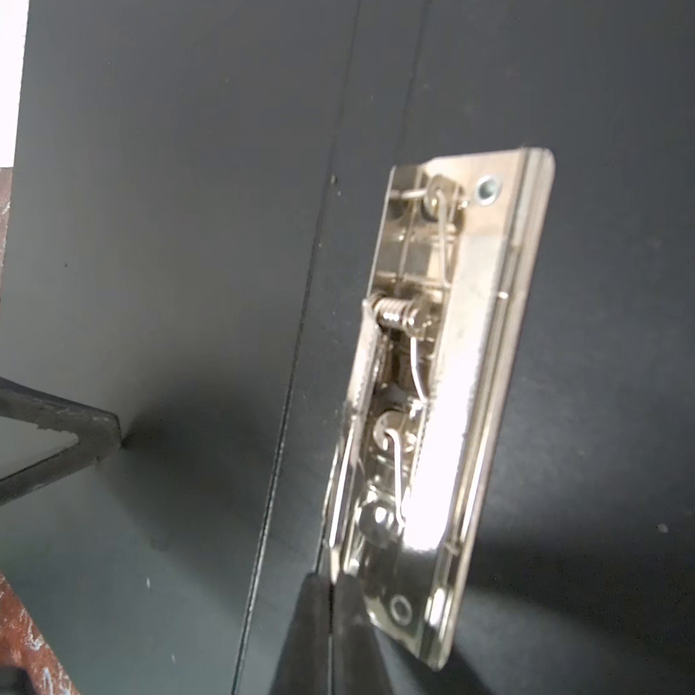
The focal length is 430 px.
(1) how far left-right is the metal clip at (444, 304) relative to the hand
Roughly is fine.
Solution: 0.03m right.
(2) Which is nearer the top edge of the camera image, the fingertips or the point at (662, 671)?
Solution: The fingertips are nearer the top of the camera image than the point at (662, 671).
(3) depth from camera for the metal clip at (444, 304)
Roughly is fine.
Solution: 0.09m or so.
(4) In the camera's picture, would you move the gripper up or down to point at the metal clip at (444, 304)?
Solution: Up, toward the metal clip at (444, 304).
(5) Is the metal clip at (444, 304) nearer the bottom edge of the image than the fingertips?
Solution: No.
